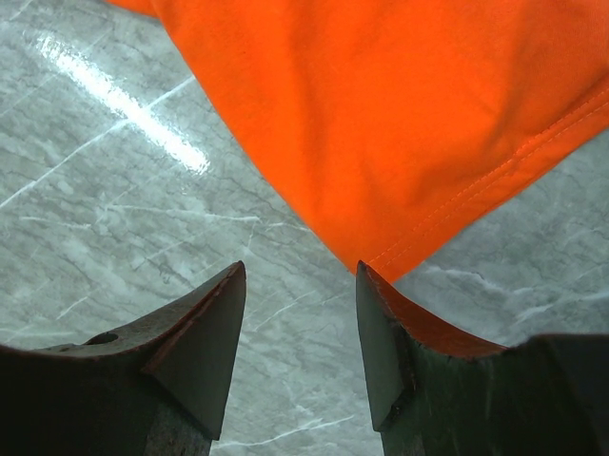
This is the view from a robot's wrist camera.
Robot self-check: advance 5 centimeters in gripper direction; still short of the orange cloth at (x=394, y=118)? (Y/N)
Y

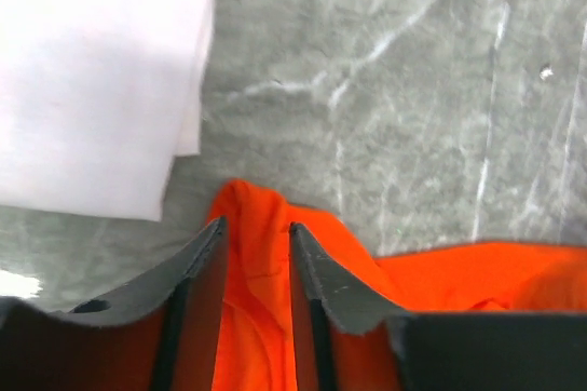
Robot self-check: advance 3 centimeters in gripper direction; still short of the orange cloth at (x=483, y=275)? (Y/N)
Y

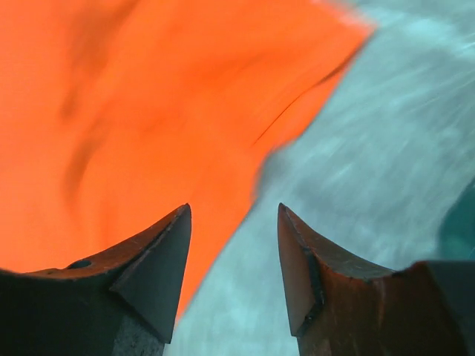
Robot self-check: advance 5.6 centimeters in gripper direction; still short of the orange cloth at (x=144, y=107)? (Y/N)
Y

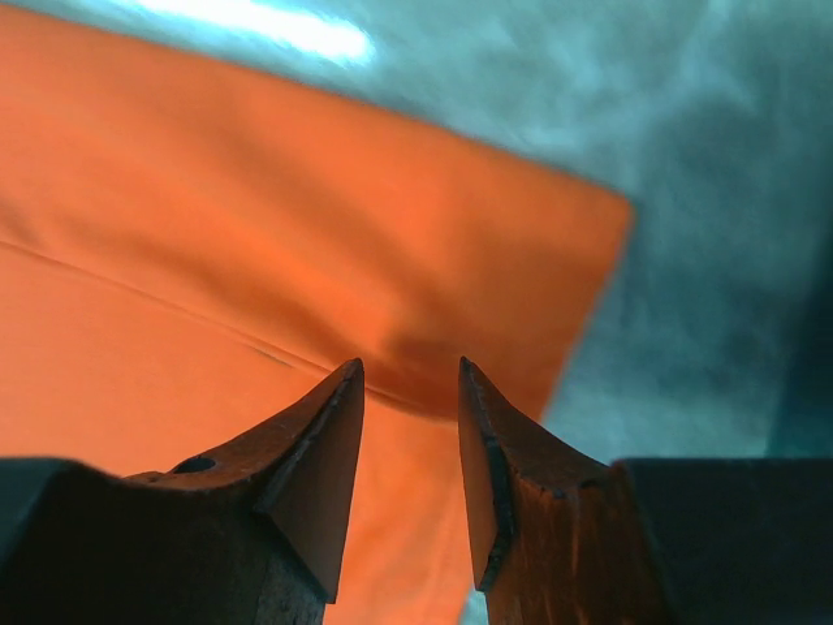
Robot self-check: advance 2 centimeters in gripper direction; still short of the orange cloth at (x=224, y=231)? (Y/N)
Y

